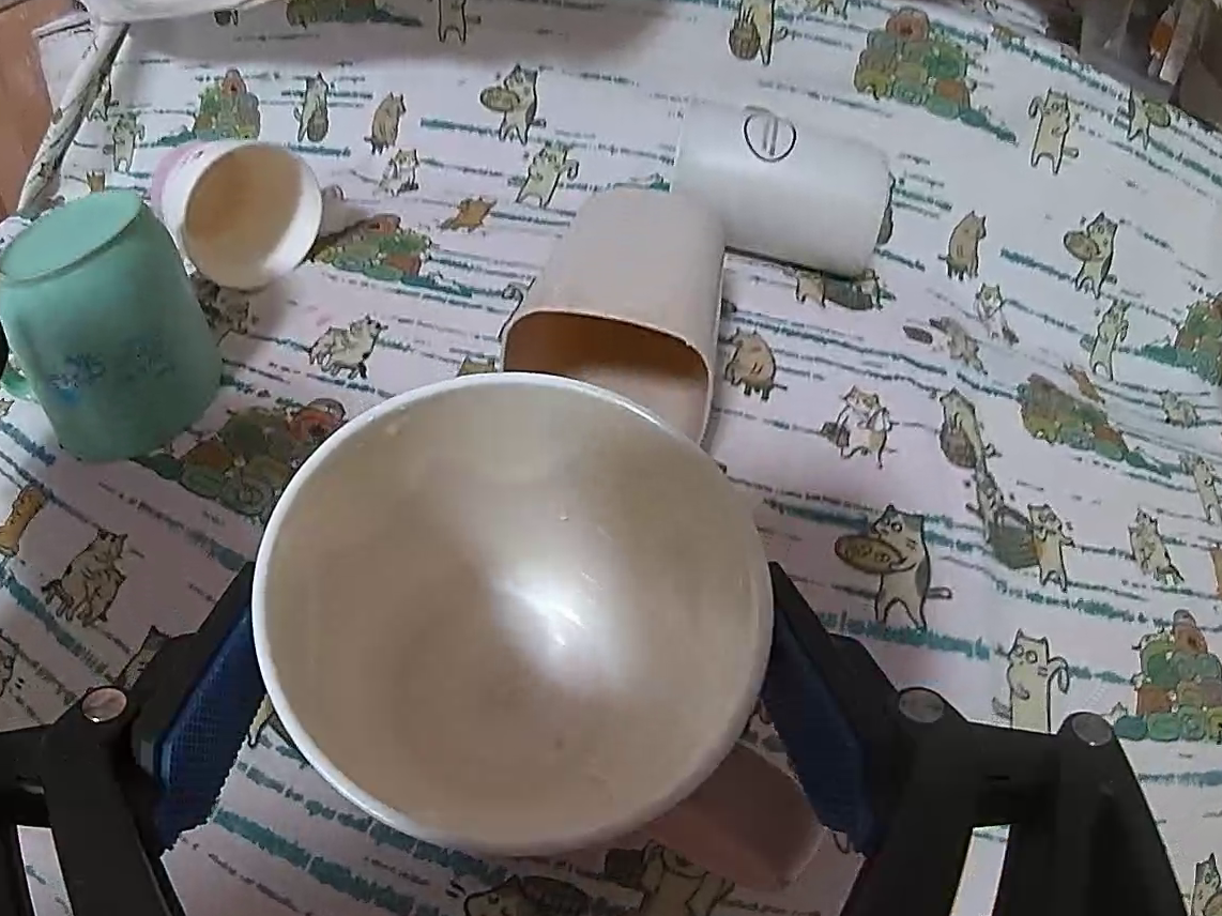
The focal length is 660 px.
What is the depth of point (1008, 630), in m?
0.17
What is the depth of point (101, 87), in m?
0.45
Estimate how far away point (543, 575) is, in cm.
12.8
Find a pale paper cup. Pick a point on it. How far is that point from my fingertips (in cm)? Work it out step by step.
Where the fingertips would meet: pixel (518, 573), depth: about 12.9 cm
Pale paper cup: pixel (622, 309), depth: about 19.3 cm
Forward = object depth - fingertip depth = 19.3 - 12.9 = 6.4 cm
Right of the fingertips: about 3.1 cm
Down from the fingertips: about -6.1 cm
Distance = sqrt(forward^2 + right^2 + down^2) = sqrt(6.4^2 + 3.1^2 + (-6.1)^2) = 9.4 cm
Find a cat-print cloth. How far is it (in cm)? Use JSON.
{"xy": [979, 444], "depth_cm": 23.9}
